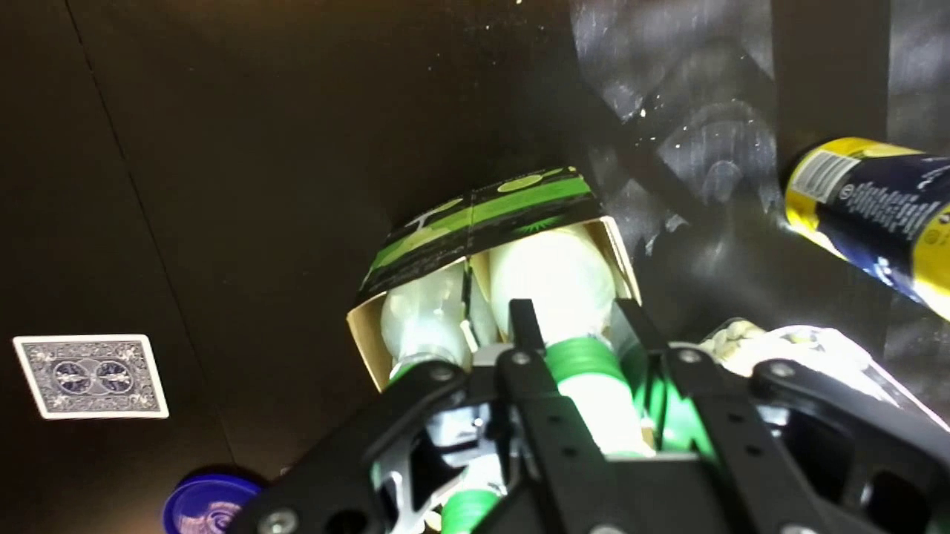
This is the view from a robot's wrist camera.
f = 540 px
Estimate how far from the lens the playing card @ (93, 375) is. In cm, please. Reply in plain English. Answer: Measured from the camera, the playing card @ (93, 375) is 36.5 cm away.
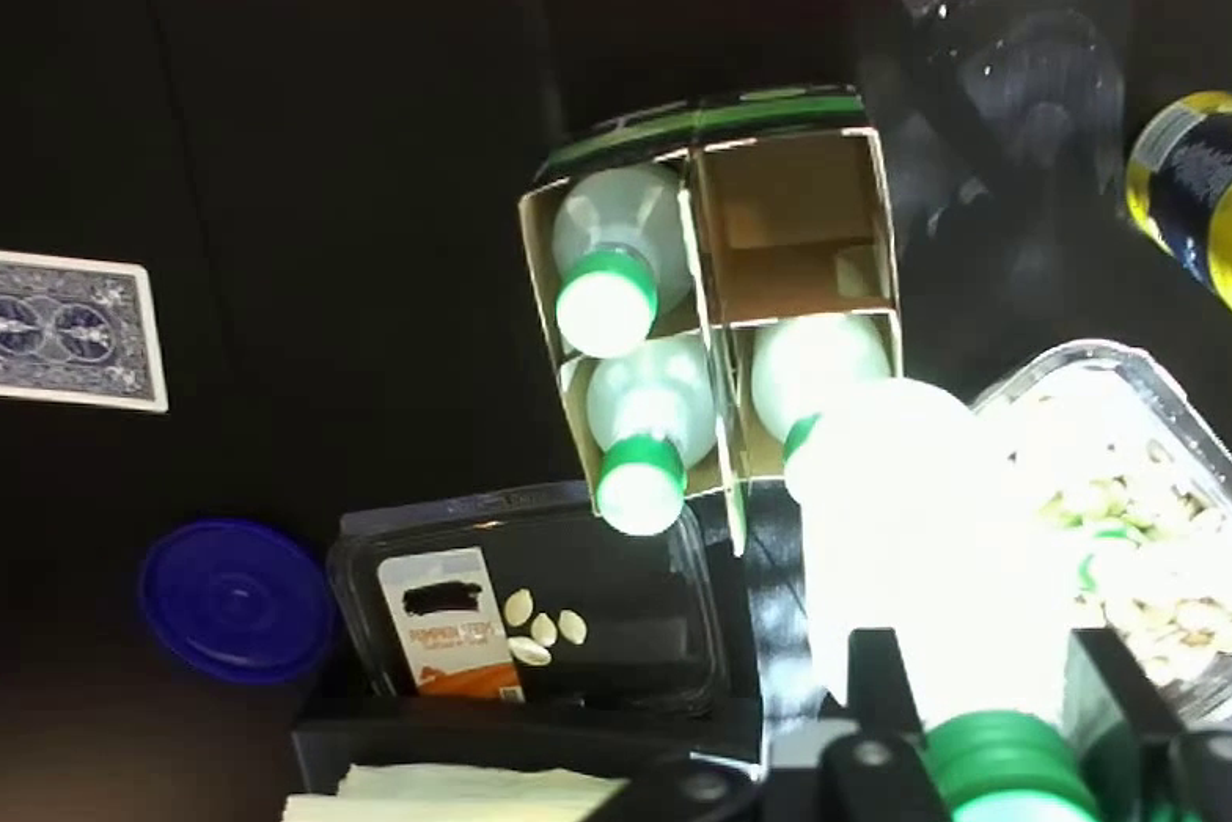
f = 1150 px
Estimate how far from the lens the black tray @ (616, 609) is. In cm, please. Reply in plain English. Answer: Measured from the camera, the black tray @ (616, 609) is 54.4 cm away.
